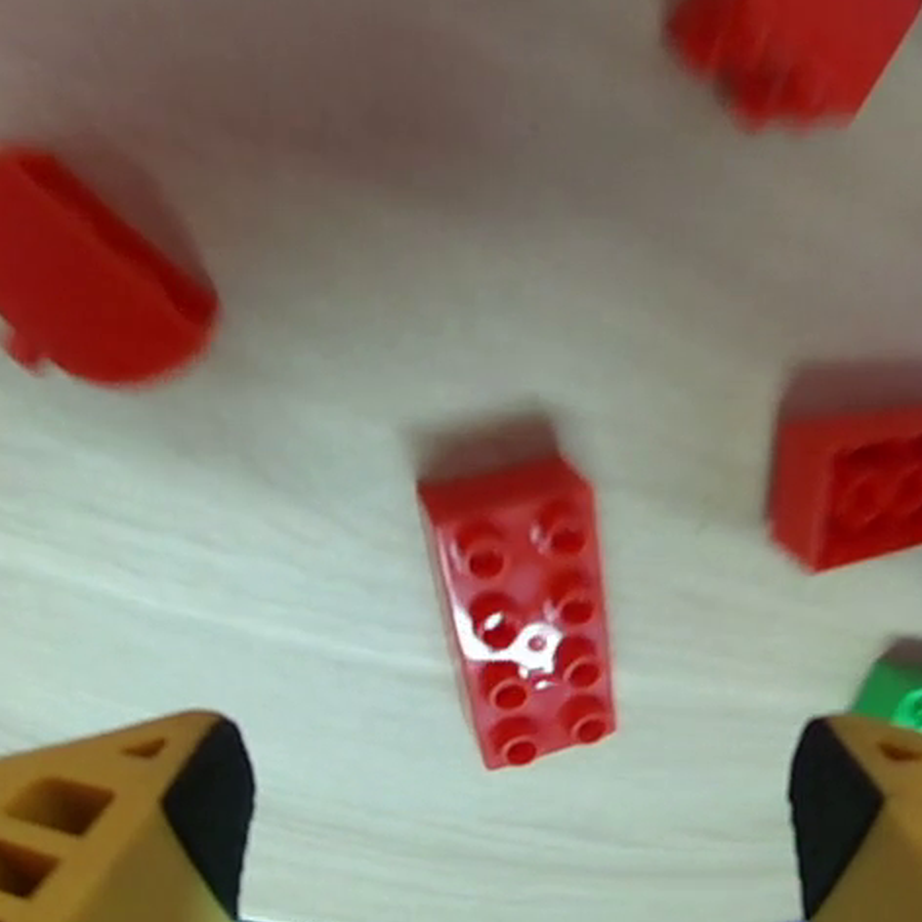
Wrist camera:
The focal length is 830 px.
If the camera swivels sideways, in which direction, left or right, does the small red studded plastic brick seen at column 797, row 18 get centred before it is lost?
right
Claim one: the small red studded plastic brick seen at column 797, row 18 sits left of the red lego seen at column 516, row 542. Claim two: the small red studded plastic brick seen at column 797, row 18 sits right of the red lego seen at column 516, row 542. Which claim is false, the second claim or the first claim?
the first claim
